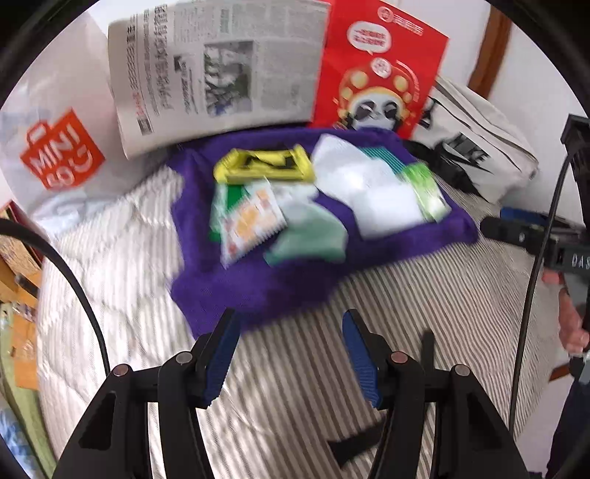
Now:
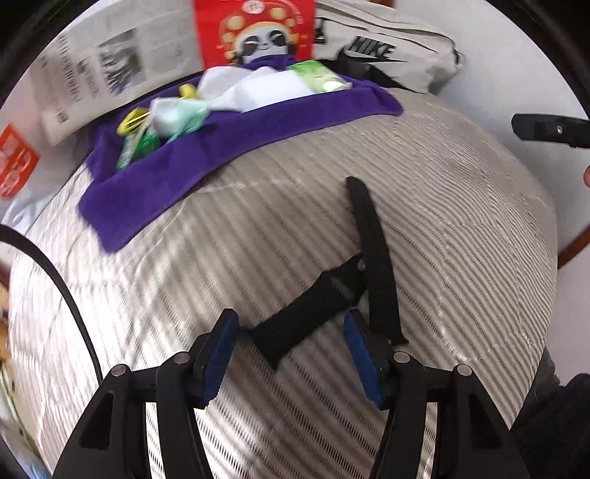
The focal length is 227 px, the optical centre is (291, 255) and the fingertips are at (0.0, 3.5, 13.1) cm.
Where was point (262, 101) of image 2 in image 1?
[380, 218]
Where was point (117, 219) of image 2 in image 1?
[206, 308]
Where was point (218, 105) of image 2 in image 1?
[328, 191]
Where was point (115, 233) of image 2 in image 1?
[200, 322]
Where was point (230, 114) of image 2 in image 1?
[339, 206]
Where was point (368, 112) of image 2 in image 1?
[453, 242]
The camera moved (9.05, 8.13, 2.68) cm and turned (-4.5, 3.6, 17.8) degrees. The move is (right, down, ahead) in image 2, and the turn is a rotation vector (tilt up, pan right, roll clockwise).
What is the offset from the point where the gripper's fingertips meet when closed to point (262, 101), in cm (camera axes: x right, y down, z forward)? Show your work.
In image 1: (380, 218)
Lens distortion: too large to triangulate
Depth ~ 19.0 cm
Right of the camera ~ -2.9 cm
Down from the camera ~ -15.6 cm
From the fingertips = (right, down, depth) - fingertips = (-2.9, -15.6, 19.0) - (0.0, 3.5, 13.1) = (-2.9, -19.1, 5.9) cm
Between the fingers? no
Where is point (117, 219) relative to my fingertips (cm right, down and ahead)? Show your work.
In image 1: (206, 308)
Lens distortion: too large to triangulate
Depth ~ 14.5 cm
Right of the camera ~ -14.4 cm
Down from the camera ~ -3.0 cm
From the fingertips = (right, down, depth) - fingertips = (-14.4, -3.0, 14.5) - (0.0, 3.5, 13.1) = (-14.4, -6.5, 1.4) cm
Between the fingers? no
